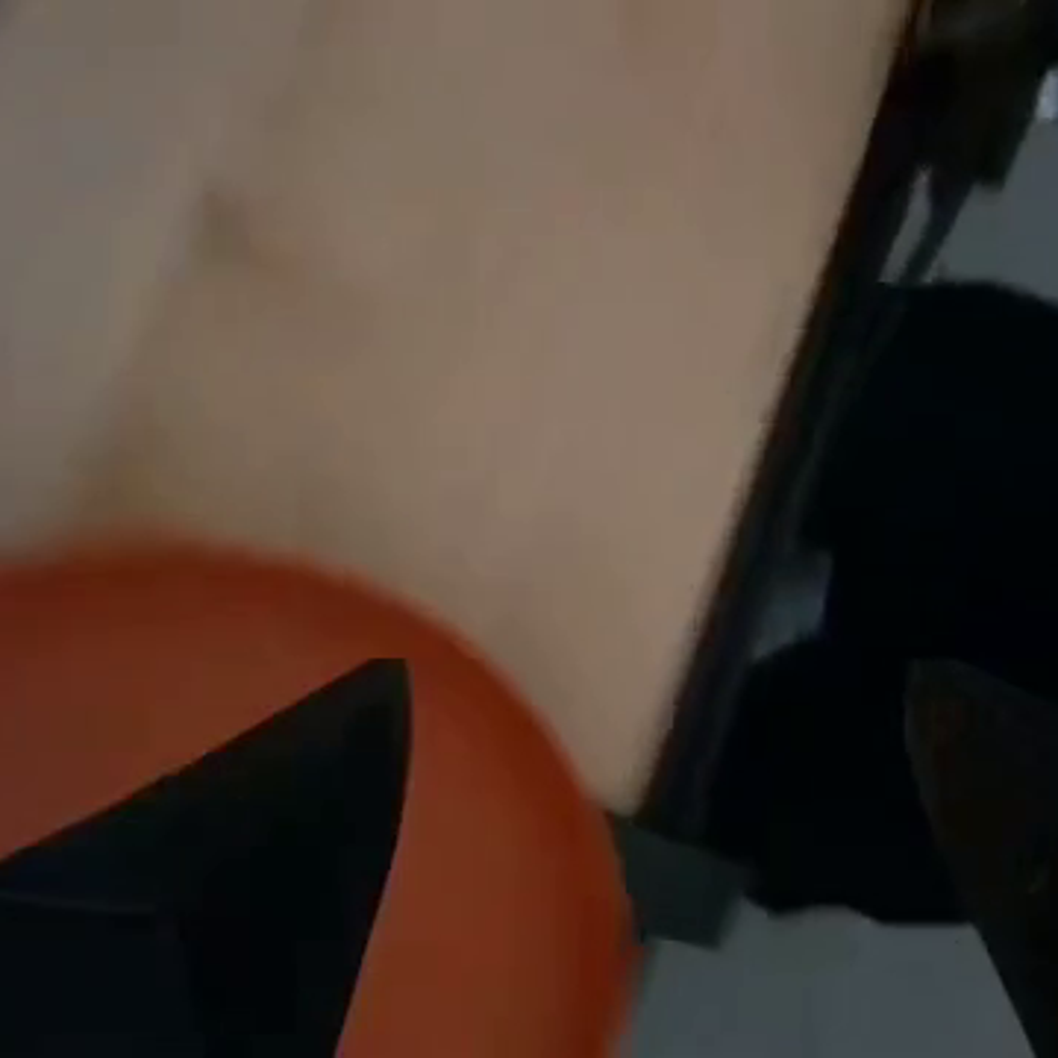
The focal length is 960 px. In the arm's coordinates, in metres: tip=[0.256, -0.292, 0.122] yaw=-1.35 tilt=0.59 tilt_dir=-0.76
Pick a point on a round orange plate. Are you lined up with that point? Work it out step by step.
Round orange plate: at (80, 733)
Spot straight below the gripper: (365, 605)
Gap right in the picture ≈ -0.060 m
Gap up in the picture ≈ -0.025 m
Picture right, in the arm's axes = (cos(yaw), sin(yaw)) = (cos(-1.35), sin(-1.35)) = (0.219, -0.976)
Picture up, in the arm's axes = (-sin(yaw), cos(yaw)) = (0.976, 0.219)
Move = gap right × picture right + gap up × picture up = -0.060 × (0.219, -0.976) + (-0.025) × (0.976, 0.219) = (-0.038, 0.053) m
New position = tip + move = (0.256, -0.292) + (-0.038, 0.053) = (0.218, -0.239) m
Length of the move = √((-0.038)² + 0.053²) = 0.065 m
Lined up (within 0.02 m)? 0.065 ≥ 0.02, so no
